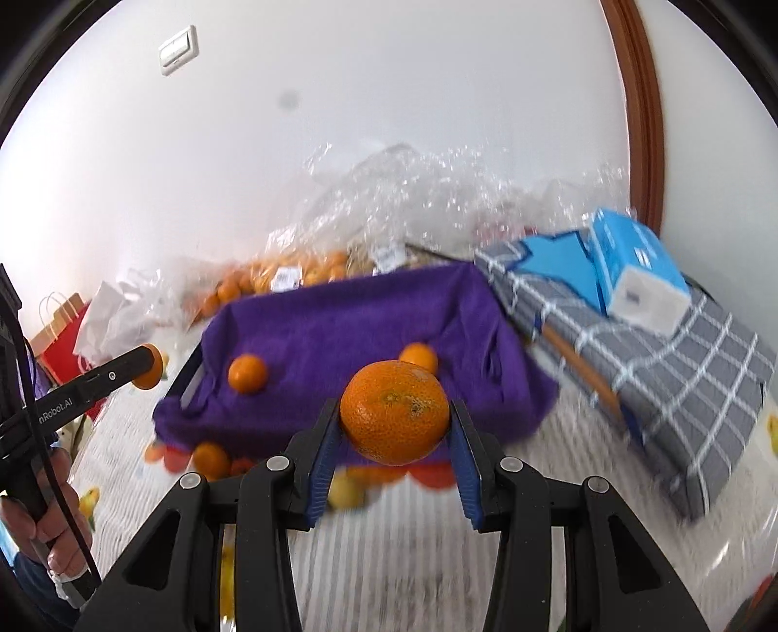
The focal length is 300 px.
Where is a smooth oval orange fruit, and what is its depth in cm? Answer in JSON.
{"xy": [395, 415], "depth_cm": 9.7}
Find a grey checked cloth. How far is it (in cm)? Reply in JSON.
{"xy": [646, 369], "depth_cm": 16.0}
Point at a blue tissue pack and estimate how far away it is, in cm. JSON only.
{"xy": [644, 288], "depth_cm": 19.3}
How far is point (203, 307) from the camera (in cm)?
40.7
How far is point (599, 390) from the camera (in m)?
0.18
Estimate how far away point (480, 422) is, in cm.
17.5
